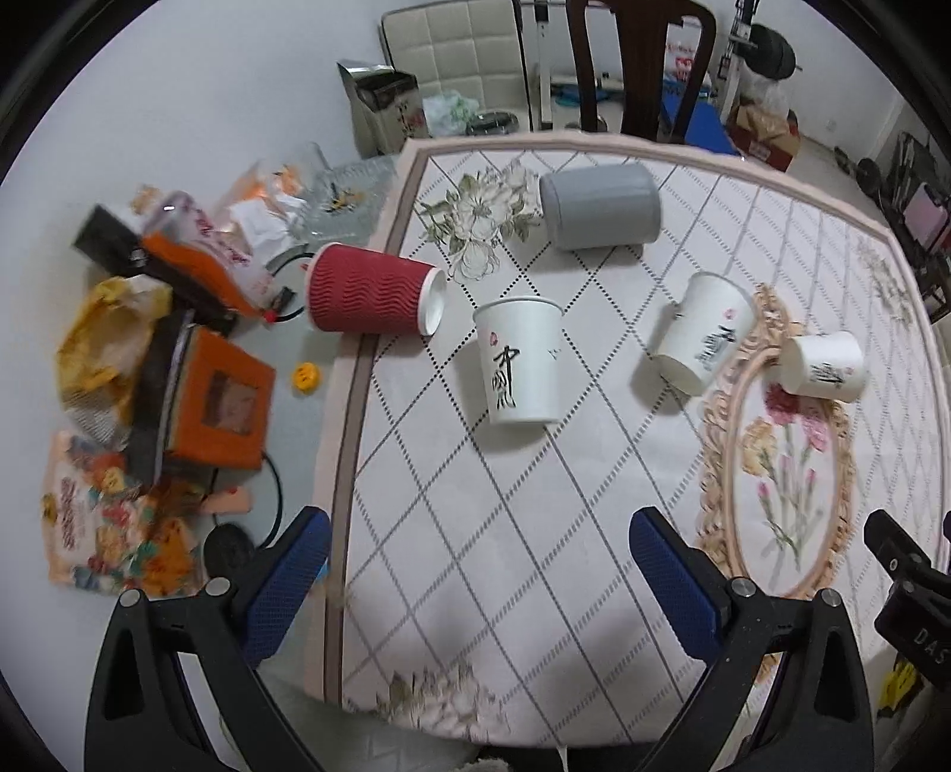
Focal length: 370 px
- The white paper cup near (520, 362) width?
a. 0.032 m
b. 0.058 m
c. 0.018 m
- b
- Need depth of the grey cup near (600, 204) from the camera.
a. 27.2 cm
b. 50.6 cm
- a
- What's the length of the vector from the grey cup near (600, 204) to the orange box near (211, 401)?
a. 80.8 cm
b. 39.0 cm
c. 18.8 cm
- b
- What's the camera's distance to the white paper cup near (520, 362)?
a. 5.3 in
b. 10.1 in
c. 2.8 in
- b
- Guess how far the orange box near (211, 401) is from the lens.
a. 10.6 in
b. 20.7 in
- a
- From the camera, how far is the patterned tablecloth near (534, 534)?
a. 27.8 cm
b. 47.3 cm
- a
